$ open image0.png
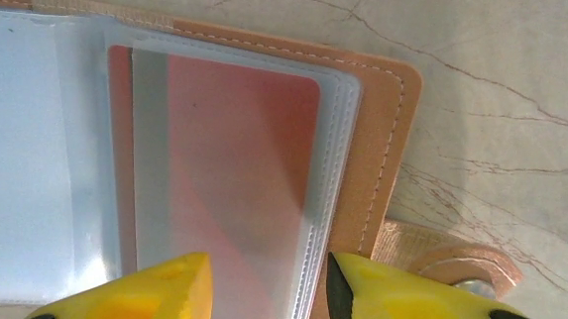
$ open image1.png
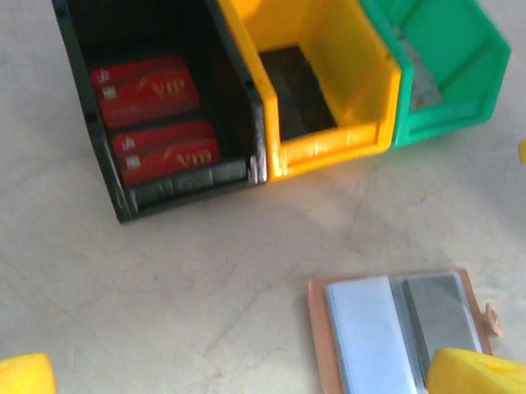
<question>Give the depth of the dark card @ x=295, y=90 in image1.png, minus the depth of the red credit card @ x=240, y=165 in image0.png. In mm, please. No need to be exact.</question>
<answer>268</answer>
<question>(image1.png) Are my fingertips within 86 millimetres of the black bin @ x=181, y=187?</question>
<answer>no</answer>
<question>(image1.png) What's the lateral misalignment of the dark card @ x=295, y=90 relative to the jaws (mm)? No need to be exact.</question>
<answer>right by 57</answer>
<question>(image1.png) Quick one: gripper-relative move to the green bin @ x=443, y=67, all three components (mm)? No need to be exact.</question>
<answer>right by 213; up by 56; forward by 350</answer>
